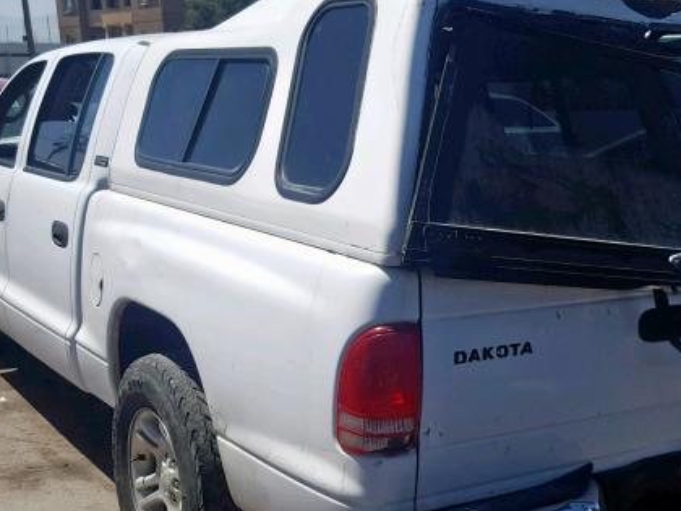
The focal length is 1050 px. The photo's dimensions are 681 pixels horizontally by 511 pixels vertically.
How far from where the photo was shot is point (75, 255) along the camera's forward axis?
4312 mm

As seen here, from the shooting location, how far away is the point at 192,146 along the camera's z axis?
12.3ft

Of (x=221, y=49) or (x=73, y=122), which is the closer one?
(x=221, y=49)

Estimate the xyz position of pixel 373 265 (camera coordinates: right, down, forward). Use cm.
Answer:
(8, 2, 264)

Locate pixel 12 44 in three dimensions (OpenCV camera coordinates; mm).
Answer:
(-17498, -11222, 57765)

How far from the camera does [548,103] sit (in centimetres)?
302

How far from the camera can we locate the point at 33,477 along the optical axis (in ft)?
16.2

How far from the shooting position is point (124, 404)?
3.77 metres

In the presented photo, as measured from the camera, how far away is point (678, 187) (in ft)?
10.2

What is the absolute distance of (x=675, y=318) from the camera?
2.99 metres

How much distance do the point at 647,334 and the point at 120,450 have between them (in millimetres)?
1979

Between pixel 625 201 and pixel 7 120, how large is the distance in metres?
3.80

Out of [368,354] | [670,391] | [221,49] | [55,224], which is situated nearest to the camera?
[368,354]

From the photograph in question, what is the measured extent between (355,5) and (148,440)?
5.56 ft

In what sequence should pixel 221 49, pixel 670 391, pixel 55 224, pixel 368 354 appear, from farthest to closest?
1. pixel 55 224
2. pixel 221 49
3. pixel 670 391
4. pixel 368 354

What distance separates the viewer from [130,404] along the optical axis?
3734 mm

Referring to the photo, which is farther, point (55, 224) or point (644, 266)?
point (55, 224)

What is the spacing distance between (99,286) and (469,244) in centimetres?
190

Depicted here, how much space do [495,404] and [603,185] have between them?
28.3 inches

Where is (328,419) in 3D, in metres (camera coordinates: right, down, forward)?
(-0.03, 0.42, 2.69)

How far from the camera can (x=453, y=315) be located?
8.69 ft

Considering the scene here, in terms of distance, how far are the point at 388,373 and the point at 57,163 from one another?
266 centimetres
